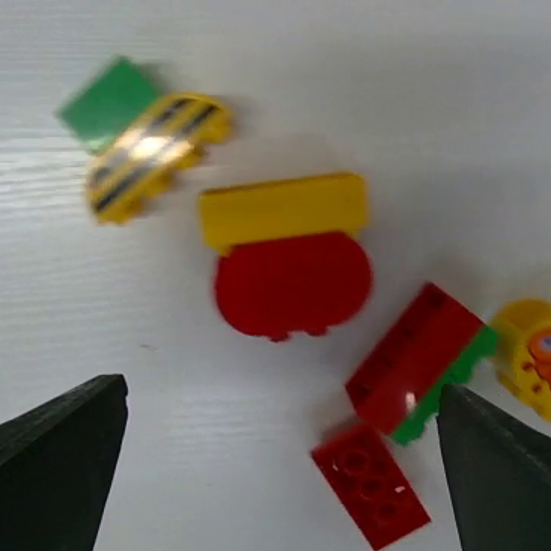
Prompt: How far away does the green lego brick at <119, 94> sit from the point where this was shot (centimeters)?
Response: 20.4 cm

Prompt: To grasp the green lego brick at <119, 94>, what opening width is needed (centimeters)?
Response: 1.9 cm

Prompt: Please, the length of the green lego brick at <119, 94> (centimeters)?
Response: 3.2 cm

